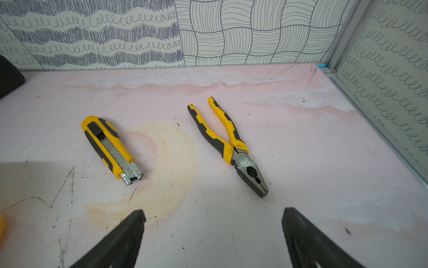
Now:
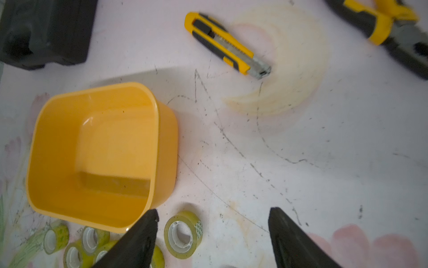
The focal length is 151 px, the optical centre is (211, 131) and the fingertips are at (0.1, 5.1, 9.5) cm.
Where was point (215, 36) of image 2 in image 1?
[105, 138]
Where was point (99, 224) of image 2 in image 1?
out of view
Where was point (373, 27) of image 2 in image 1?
[223, 151]
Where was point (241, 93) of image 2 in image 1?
[109, 199]
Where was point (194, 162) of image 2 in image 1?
out of view
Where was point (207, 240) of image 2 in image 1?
out of view
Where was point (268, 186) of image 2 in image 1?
out of view
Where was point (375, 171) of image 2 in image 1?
out of view
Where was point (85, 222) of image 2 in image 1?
out of view
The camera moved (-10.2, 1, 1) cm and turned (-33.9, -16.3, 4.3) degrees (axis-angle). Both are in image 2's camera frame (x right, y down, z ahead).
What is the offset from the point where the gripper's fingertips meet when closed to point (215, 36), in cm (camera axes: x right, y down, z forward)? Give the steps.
Match in image 1: (105, 138)
Lens distortion: small
Corrected for the turn = (105, 138) rotated by (33.9, 16.3, -4.3) degrees = (148, 52)
Disparity in x = 148 - 215 = -67 px
Pixels from centre = 148 - 211 = -63 px
Depth = (focal length × move right - pixels from centre × move ahead) / disparity = (151 × (-10.2) - (-63) × 1) / (-67) = (-1540.2 - (-63)) / (-67) = -1477.2 / (-67) = 22.0 cm
Right of the camera ≈ 0.7 cm
Down from the camera ≈ -13.0 cm
From the fingertips = (right, down, depth) - fingertips = (0.7, -13.0, 22.0) - (0.1, 5.1, 9.5) = (0.6, -18.1, 12.5) cm
Would closing now pinch that exact spot? no
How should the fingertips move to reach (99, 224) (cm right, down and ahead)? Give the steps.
Match in image 1: out of view, so can't triangulate
Estimated depth ≈ 17.8 cm
Right of the camera ≈ -13.2 cm
Down from the camera ≈ 10.3 cm
From the fingertips = (right, down, depth) - fingertips = (-13.2, 10.3, 17.8) - (0.1, 5.1, 9.5) = (-13.3, 5.2, 8.3) cm
Would closing now pinch that exact spot? no
